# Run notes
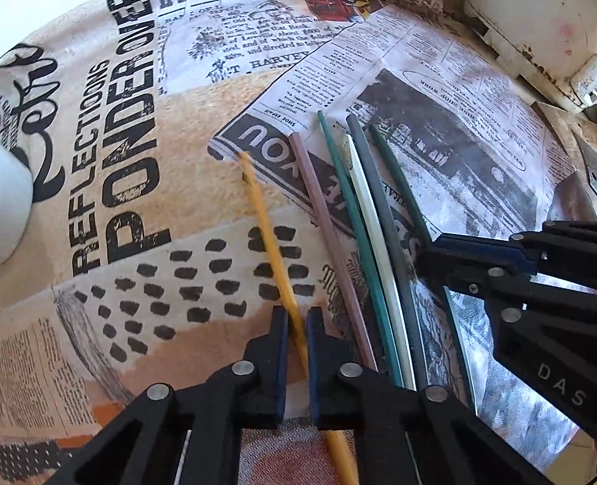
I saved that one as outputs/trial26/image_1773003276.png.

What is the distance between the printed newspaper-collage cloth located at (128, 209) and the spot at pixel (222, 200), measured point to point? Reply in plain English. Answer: Straight-line distance, the printed newspaper-collage cloth located at (128, 209) to the spot at pixel (222, 200): 5.7 cm.
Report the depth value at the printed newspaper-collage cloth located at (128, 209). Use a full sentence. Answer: Measured from the camera, the printed newspaper-collage cloth located at (128, 209) is 13.4 cm away.
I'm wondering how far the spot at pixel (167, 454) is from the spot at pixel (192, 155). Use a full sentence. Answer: The distance from the spot at pixel (192, 155) to the spot at pixel (167, 454) is 14.6 cm.
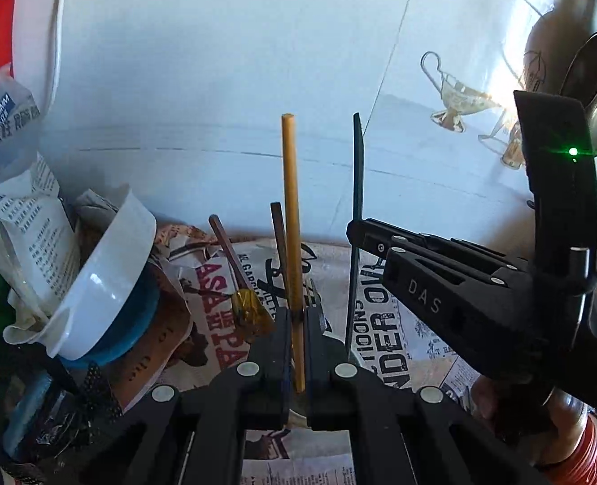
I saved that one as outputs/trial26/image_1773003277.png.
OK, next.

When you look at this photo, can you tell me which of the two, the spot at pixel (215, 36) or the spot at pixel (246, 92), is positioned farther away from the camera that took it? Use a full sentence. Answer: Comparing the spot at pixel (246, 92) and the spot at pixel (215, 36), the more distant object is the spot at pixel (246, 92).
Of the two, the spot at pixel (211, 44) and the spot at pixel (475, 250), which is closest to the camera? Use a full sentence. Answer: Checking the spot at pixel (211, 44) against the spot at pixel (475, 250), the one with less depth is the spot at pixel (475, 250).
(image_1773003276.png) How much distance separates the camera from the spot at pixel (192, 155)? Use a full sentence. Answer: The distance between the lens and the spot at pixel (192, 155) is 14.7 cm.
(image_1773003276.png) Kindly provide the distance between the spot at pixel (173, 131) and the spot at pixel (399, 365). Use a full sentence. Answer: The 3D distance between the spot at pixel (173, 131) and the spot at pixel (399, 365) comes to 18.6 cm.
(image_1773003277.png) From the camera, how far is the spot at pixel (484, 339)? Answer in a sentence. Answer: The distance between the camera and the spot at pixel (484, 339) comes out to 7.4 cm.
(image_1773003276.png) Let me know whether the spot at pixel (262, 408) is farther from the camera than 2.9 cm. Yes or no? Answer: yes
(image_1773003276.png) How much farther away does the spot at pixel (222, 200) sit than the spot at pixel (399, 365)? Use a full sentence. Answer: From the viewpoint, the spot at pixel (222, 200) is farther than the spot at pixel (399, 365) by approximately 2.2 cm.
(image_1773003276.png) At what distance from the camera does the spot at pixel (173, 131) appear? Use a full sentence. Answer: Along the camera's viewing axis, the spot at pixel (173, 131) is 15.1 cm out.
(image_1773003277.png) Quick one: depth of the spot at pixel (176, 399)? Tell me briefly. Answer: The spot at pixel (176, 399) sits 6.1 cm from the camera.
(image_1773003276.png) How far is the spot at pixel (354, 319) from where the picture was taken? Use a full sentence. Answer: The spot at pixel (354, 319) has a depth from the camera of 12.6 cm.
